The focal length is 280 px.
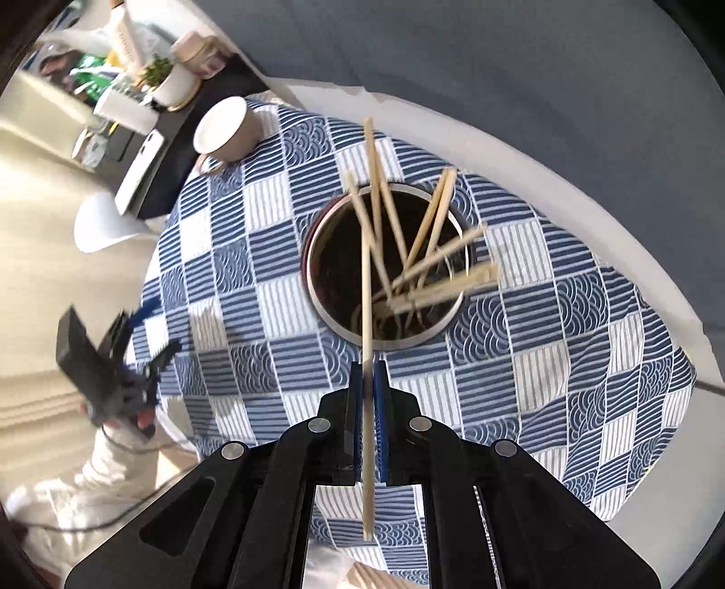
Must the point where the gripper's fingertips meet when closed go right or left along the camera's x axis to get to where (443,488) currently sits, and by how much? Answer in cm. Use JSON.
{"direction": "right", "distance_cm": 1.6}

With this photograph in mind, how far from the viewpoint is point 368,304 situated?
0.463 ft

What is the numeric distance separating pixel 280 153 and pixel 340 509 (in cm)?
54.2

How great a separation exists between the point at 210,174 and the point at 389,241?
1.257 ft

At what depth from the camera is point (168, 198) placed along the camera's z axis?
1.321ft

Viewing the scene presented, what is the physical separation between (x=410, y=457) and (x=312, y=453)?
0.026 metres

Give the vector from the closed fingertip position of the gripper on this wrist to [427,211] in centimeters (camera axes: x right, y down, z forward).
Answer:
(3.9, -9.2, 3.2)

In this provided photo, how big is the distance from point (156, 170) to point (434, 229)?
47.9 cm

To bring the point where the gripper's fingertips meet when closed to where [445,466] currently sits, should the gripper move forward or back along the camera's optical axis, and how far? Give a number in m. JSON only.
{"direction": "back", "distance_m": 0.074}

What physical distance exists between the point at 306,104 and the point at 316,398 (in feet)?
1.713

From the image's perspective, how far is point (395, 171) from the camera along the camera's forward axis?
321 millimetres

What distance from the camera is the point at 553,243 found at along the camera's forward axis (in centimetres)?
27.5

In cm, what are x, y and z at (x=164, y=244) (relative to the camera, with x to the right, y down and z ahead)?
(-36.5, -10.6, 41.4)

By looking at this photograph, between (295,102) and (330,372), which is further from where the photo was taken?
(295,102)

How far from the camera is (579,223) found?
10.71 inches

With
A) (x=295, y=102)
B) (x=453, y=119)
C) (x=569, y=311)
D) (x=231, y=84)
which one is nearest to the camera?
(x=569, y=311)

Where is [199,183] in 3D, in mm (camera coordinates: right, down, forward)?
(-284, -207, 395)

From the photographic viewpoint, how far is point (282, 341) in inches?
13.97

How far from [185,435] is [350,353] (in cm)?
37.8

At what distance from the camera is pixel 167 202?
1.333 feet

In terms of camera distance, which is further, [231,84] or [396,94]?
[231,84]

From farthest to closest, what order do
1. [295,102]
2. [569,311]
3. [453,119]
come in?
[295,102] > [453,119] > [569,311]

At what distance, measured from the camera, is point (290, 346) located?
1.157 ft

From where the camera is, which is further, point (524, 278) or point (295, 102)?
point (295, 102)

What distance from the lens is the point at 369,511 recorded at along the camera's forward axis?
101 millimetres

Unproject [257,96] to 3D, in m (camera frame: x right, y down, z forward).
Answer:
(-0.203, -0.400, 0.406)

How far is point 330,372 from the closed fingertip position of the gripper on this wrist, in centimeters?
22.1
